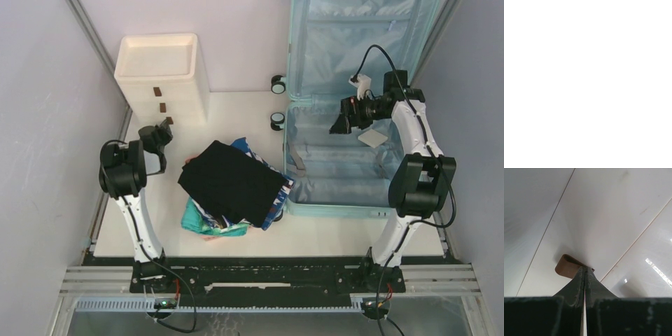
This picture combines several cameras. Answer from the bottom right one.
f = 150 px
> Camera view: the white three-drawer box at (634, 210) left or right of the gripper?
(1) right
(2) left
(1)
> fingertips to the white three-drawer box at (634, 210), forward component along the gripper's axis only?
2.6 centimeters.
